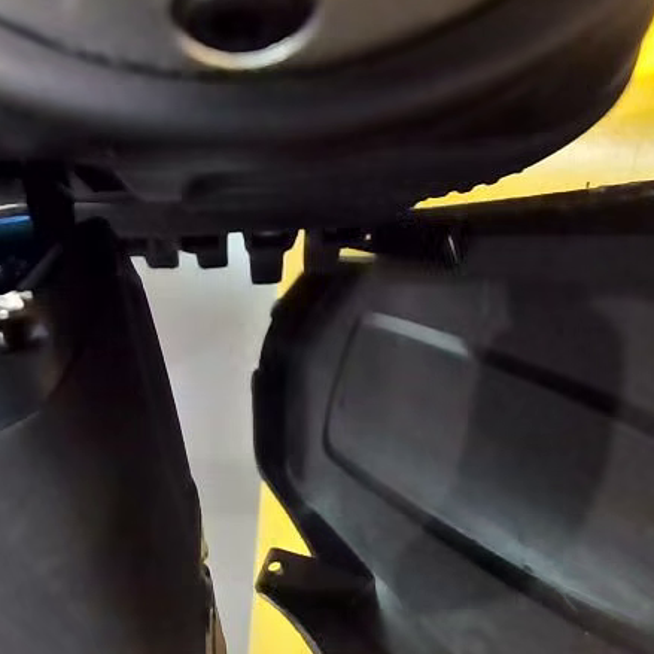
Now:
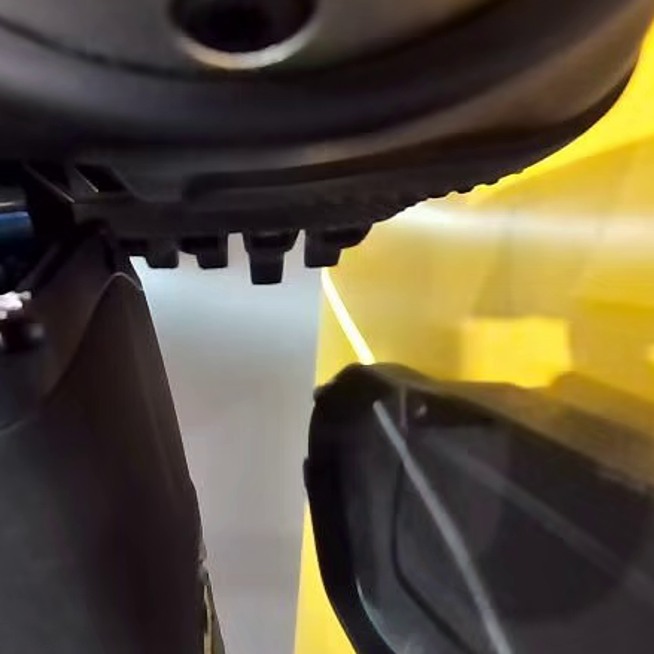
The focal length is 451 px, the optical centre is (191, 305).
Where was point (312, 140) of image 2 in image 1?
on the gripper
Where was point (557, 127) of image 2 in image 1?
on the gripper
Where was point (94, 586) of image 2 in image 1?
on the gripper
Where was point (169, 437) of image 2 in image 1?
on the gripper
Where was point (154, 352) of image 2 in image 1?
on the gripper
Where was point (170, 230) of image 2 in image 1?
on the gripper
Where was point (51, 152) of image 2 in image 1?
on the gripper
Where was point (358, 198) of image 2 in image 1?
on the gripper
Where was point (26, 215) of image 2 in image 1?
on the gripper
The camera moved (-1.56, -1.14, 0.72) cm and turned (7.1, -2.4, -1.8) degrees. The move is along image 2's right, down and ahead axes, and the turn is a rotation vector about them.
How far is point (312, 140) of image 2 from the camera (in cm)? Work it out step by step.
Match in image 1: it moves with the camera, so can't triangulate
Depth ≈ 6.1 cm
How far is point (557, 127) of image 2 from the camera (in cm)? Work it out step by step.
Match in image 1: it moves with the camera, so can't triangulate
Depth ≈ 6.6 cm
